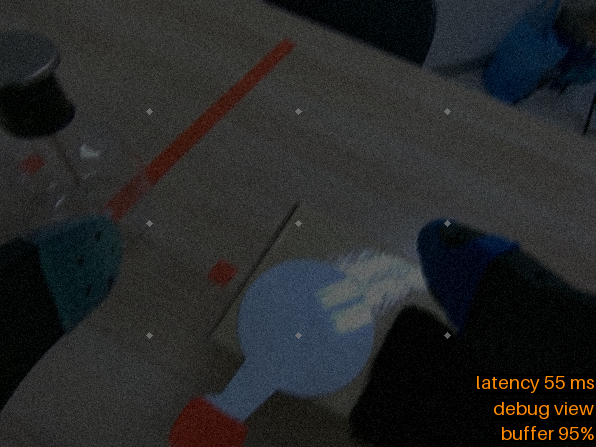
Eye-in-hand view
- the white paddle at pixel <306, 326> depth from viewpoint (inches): 7.3
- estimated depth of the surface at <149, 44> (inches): 17.9
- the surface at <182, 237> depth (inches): 12.5
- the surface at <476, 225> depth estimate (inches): 14.2
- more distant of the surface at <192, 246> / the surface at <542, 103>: surface at <542, 103>
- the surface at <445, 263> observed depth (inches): 4.0
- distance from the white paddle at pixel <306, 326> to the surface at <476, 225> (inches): 9.8
